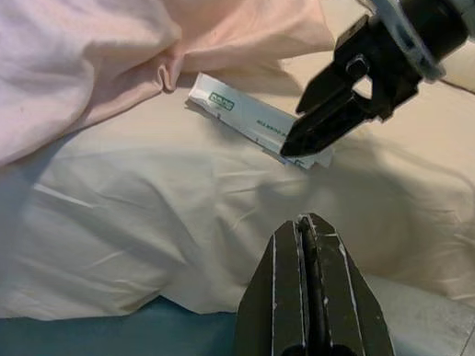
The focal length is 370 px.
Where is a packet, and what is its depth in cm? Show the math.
Position in the image: (242, 114)
Edge pixels: (196, 79), (328, 165)
Apparent size = √((328 − 196)² + (165 − 79)²) = 158 px
Actual size ≈ 15.7 cm
Depth = focal length × actual size ÷ apparent size = 370 × 15.7 ÷ 158 = 36.8 cm
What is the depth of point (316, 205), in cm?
36.4
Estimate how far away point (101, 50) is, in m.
0.30
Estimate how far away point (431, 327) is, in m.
0.28
